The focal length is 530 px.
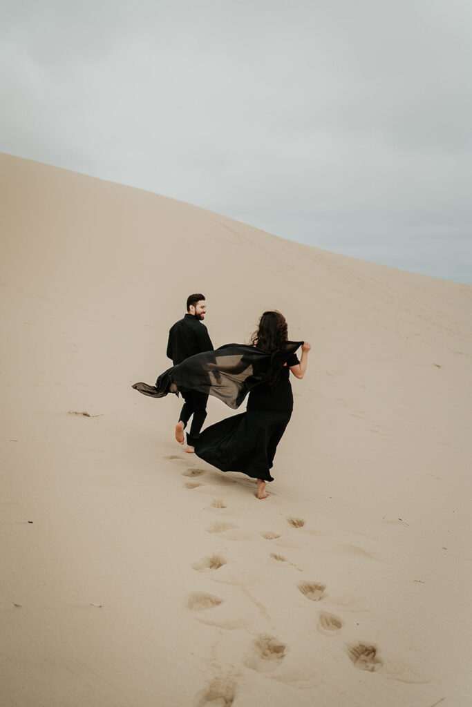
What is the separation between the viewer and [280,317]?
13.9 ft

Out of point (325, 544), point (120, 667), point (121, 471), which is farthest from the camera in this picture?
point (121, 471)

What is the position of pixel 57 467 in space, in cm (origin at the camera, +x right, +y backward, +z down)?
(-130, -387, 83)

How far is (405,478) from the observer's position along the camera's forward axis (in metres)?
5.32

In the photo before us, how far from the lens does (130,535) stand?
3.07m

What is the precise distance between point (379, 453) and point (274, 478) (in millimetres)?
1869

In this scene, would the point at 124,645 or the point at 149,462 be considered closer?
the point at 124,645

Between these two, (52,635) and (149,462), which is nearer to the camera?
(52,635)

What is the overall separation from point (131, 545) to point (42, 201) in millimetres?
16852

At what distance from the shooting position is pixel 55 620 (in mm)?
2236

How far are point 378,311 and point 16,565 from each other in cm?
1657

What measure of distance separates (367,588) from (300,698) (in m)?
0.97

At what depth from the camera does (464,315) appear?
2073cm

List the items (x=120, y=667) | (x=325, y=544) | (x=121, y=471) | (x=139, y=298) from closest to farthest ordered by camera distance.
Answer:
(x=120, y=667)
(x=325, y=544)
(x=121, y=471)
(x=139, y=298)

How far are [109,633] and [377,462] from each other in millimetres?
4149

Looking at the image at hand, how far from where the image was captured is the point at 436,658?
7.95ft

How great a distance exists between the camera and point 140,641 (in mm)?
2211

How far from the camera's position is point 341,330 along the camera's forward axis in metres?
15.0

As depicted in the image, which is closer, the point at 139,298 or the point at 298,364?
the point at 298,364

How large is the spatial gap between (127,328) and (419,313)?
11917mm

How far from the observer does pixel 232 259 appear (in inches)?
717

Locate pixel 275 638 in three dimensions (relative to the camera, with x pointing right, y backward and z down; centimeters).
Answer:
(17, -237, 126)

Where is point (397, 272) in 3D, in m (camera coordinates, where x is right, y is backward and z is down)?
(7.51, -24.92, -3.79)
